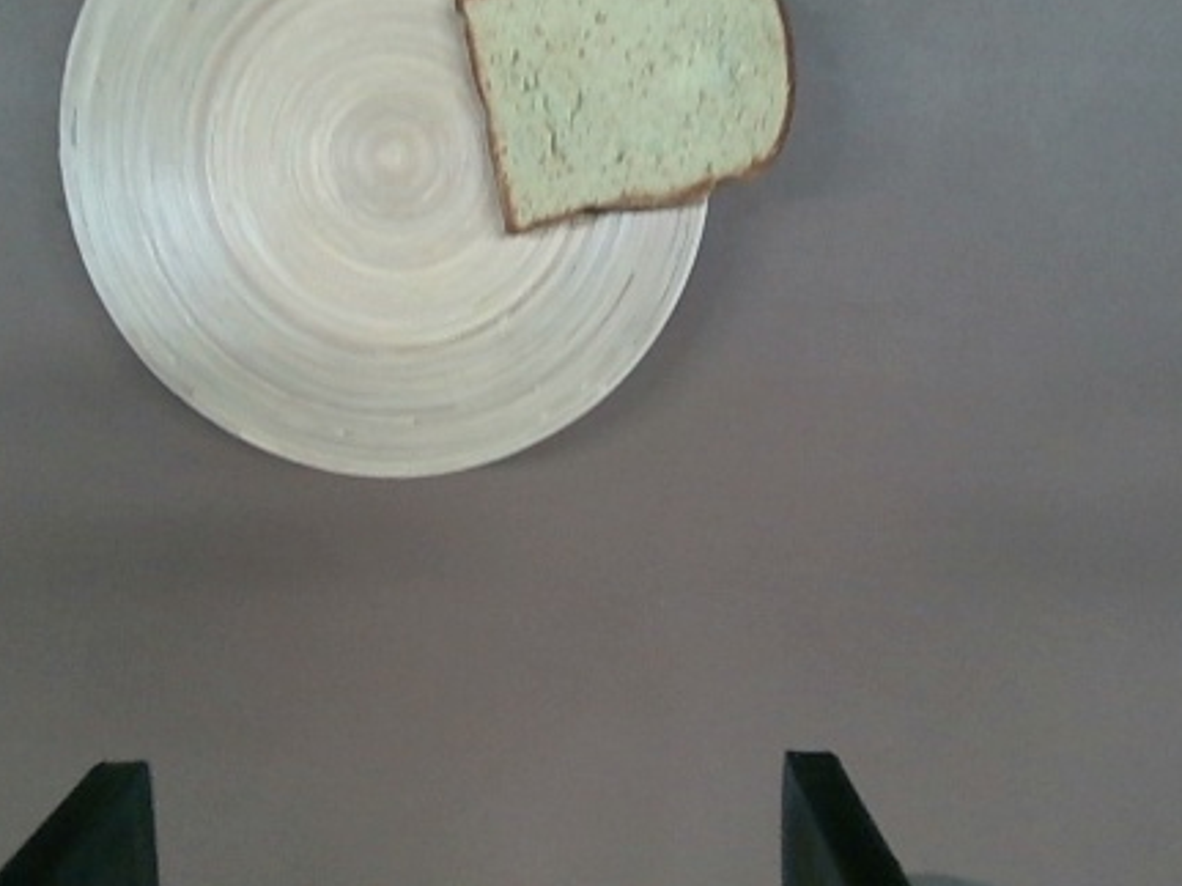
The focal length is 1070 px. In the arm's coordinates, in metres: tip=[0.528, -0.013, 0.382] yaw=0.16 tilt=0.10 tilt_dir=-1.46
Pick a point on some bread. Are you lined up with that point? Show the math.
Bread: pixel (632, 72)
Spot straight below the gripper: (523, 360)
Offset right in the picture ≈ 0.052 m
Offset up in the picture ≈ 0.132 m
Picture right, in the arm's axes = (cos(yaw), sin(yaw)) = (cos(0.16), sin(0.16)) = (0.987, 0.159)
Picture up, in the arm's axes = (-sin(yaw), cos(yaw)) = (-0.159, 0.987)
Move = offset right · picture right + offset up · picture up = 0.052 · (0.987, 0.159) + 0.132 · (-0.159, 0.987) = (0.030, 0.139) m
Target = tip + move = (0.528, -0.013) + (0.030, 0.139) = (0.558, 0.126) m
Length of the move = √(0.030² + 0.139²) = 0.142 m
Lined up (within 0.02 m)? 0.142 ≥ 0.02, so no
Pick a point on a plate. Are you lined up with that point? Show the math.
Plate: pixel (278, 182)
Spot straight below the gripper: (523, 360)
Offset right in the picture ≈ -0.118 m
Offset up in the picture ≈ 0.087 m
Picture right, in the arm's axes = (cos(yaw), sin(yaw)) = (cos(0.16), sin(0.16)) = (0.987, 0.159)
Picture up, in the arm's axes = (-sin(yaw), cos(yaw)) = (-0.159, 0.987)
Move = offset right · picture right + offset up · picture up = -0.118 · (0.987, 0.159) + 0.087 · (-0.159, 0.987) = (-0.130, 0.067) m
Target = tip + move = (0.528, -0.013) + (-0.130, 0.067) = (0.398, 0.054) m
Length of the move = √((-0.130)² + 0.067²) = 0.146 m
Lined up (within 0.02 m)? 0.146 ≥ 0.02, so no
